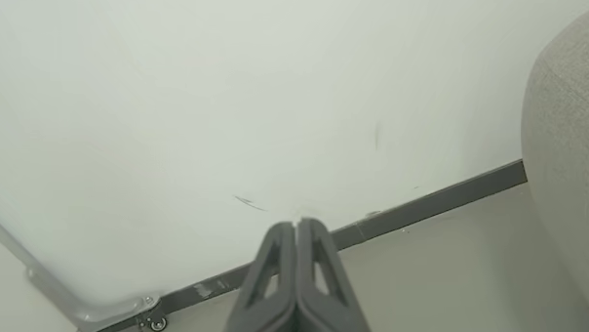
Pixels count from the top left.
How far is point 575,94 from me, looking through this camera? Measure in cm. 42.8 centimetres
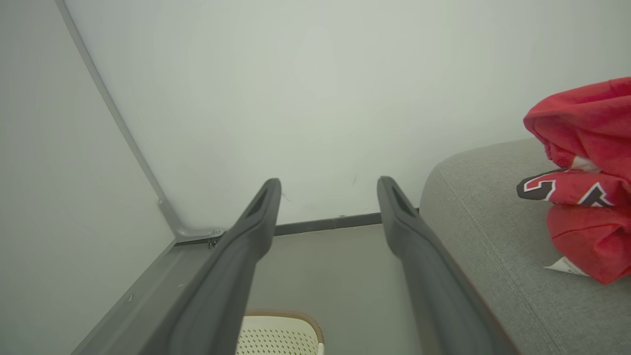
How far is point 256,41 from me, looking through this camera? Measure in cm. 70.0 centimetres
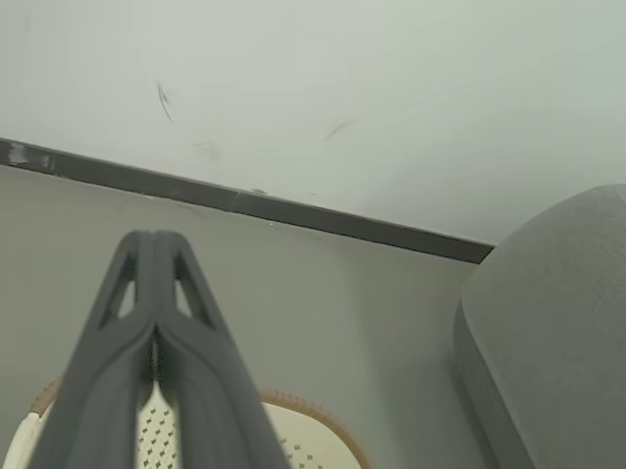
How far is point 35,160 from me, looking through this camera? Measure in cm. 82.1 centimetres
